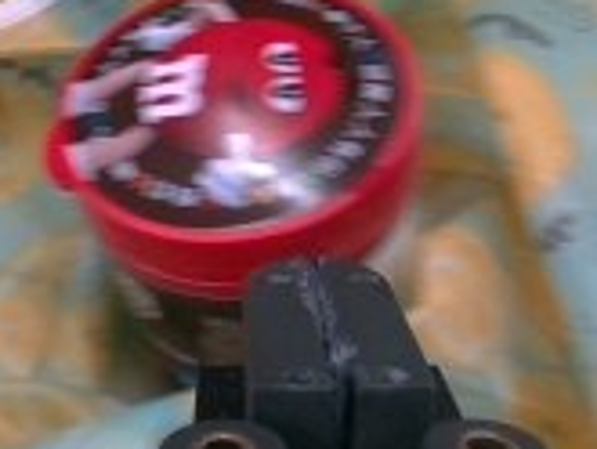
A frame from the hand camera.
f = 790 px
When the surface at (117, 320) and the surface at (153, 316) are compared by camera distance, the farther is the surface at (117, 320).
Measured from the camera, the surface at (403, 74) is 14.0 cm away.
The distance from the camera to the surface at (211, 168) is 12.9 cm.
